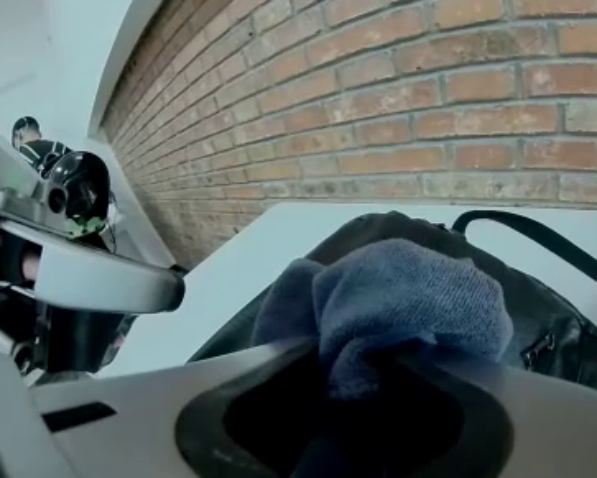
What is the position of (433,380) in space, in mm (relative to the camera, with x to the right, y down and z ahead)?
(40, 45, 64)

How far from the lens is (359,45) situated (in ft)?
1.155

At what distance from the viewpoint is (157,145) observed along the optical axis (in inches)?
45.41

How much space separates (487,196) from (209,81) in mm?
780

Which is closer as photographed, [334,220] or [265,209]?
[334,220]

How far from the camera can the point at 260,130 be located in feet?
2.085

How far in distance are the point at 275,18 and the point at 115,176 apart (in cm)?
216.6

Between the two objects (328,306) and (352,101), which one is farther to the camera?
(352,101)

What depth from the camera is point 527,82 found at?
0.223 m

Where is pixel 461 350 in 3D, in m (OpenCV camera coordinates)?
(0.059, 0.044, 0.077)

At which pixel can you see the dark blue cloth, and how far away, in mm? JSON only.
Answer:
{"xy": [408, 296], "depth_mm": 85}

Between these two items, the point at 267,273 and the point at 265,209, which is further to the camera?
the point at 265,209

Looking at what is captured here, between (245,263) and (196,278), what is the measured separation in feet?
0.416

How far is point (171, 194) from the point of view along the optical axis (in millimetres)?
1375

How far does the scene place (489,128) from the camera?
0.300 meters

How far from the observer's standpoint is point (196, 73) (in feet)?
2.181

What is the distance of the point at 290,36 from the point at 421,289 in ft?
1.815

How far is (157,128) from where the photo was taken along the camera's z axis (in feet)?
3.444
